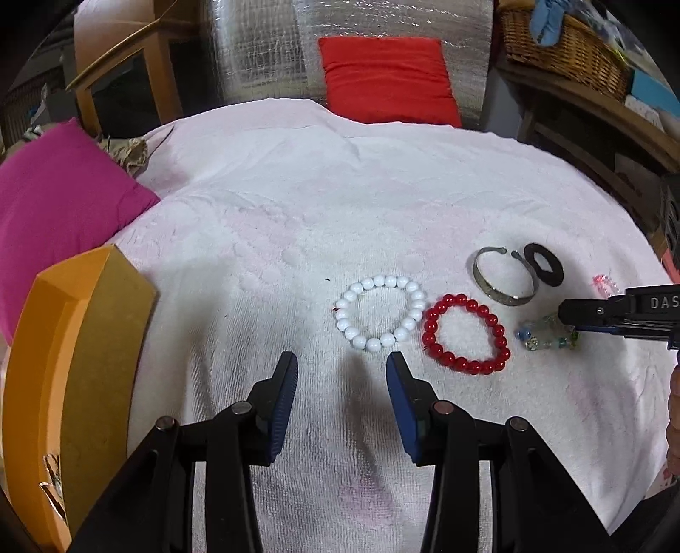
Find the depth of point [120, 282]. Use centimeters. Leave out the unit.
14.0
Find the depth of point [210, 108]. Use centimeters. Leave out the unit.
70.4
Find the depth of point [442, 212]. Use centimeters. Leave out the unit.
23.9
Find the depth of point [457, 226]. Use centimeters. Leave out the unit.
22.6
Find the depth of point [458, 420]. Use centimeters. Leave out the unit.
6.7
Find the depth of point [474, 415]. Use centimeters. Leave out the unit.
12.5
